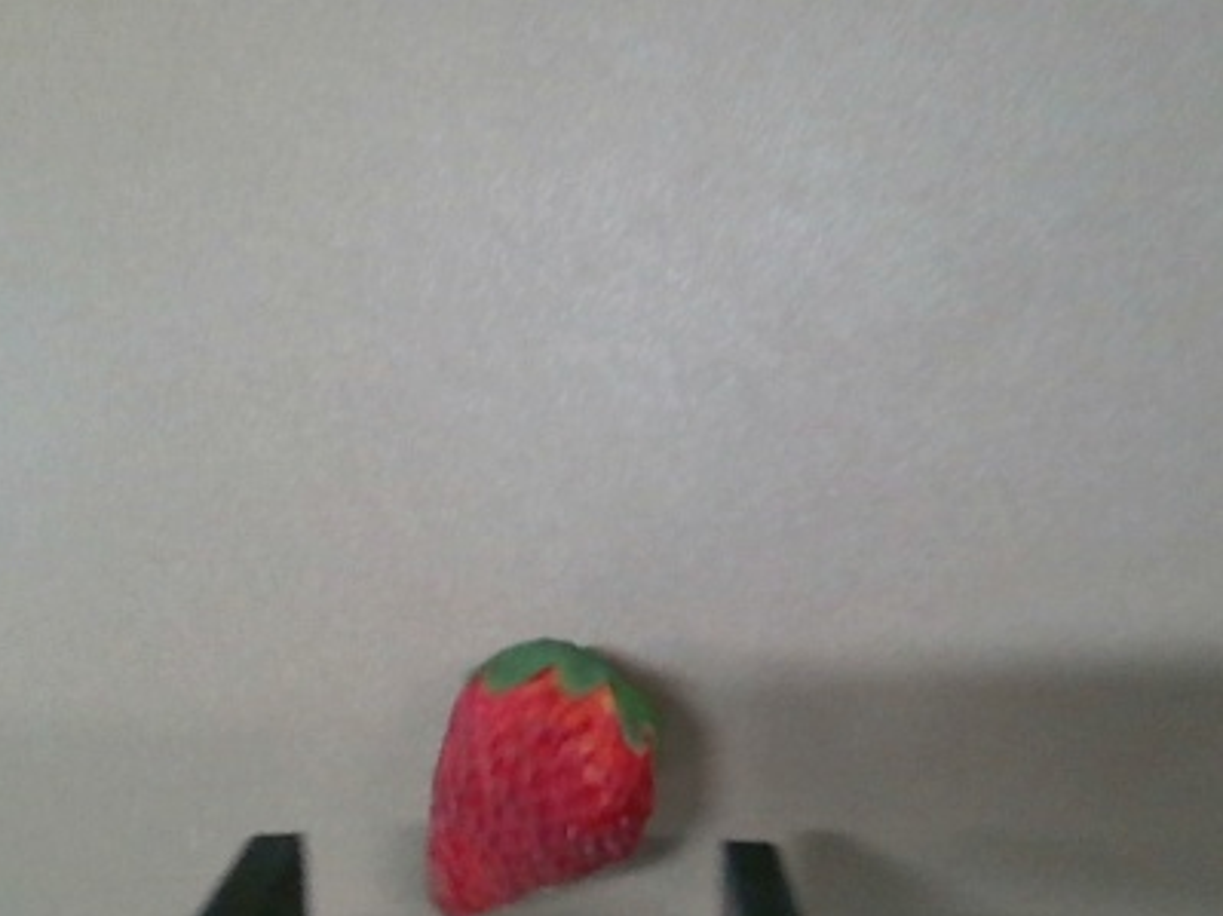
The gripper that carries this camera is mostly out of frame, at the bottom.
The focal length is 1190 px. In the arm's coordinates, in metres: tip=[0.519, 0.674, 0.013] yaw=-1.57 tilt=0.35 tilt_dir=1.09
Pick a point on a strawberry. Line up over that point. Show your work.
Strawberry: pixel (544, 785)
Spot straight below the gripper: (529, 889)
Offset right in the image ≈ 0.004 m
Offset up in the image ≈ 0.016 m
Image right, in the arm's axes = (cos(yaw), sin(yaw)) = (cos(-1.57), sin(-1.57)) = (0.001, -1.000)
Image up, in the arm's axes = (-sin(yaw), cos(yaw)) = (1.000, 0.001)
Move = offset right · image right + offset up · image up = 0.004 · (0.001, -1.000) + 0.016 · (1.000, 0.001) = (0.016, -0.004) m
New position = tip + move = (0.519, 0.674) + (0.016, -0.004) = (0.535, 0.670) m
Distance to move = √(0.016² + (-0.004)²) = 0.016 m
Already lined up (within 0.02 m)? 0.016 < 0.02, so yes
